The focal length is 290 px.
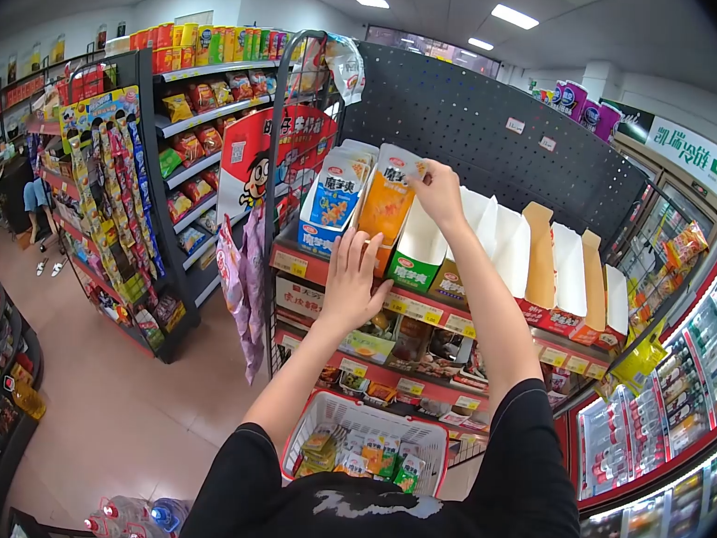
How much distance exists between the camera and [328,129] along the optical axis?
54.5 cm

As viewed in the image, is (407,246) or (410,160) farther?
(407,246)

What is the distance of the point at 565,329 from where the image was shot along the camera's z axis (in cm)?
43.6

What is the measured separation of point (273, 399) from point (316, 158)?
451 millimetres

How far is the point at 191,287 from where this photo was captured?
1.478 m

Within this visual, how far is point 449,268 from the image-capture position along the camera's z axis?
0.417m

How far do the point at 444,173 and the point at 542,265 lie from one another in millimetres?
311

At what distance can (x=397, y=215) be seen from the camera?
0.463 metres

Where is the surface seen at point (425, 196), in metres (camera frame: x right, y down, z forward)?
(0.092, -0.100, 0.379)

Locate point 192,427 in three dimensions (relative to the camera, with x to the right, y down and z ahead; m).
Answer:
(-0.853, 0.833, 1.137)

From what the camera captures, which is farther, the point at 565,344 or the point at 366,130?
the point at 366,130

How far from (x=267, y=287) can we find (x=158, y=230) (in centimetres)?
84.3

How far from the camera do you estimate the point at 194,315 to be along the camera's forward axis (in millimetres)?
1535

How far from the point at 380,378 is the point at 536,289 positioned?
0.463 meters

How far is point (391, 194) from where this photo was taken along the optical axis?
0.447m

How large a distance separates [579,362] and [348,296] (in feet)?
1.572

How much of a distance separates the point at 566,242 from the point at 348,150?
1.725ft

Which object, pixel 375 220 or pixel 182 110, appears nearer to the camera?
pixel 375 220

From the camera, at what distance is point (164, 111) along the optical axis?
0.863 meters

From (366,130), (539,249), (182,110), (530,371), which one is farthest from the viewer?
(182,110)

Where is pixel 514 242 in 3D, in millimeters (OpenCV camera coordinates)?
(293, -48, 480)

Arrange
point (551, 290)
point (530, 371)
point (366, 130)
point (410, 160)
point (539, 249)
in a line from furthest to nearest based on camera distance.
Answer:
point (366, 130) → point (539, 249) → point (551, 290) → point (410, 160) → point (530, 371)

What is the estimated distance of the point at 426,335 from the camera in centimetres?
65.2
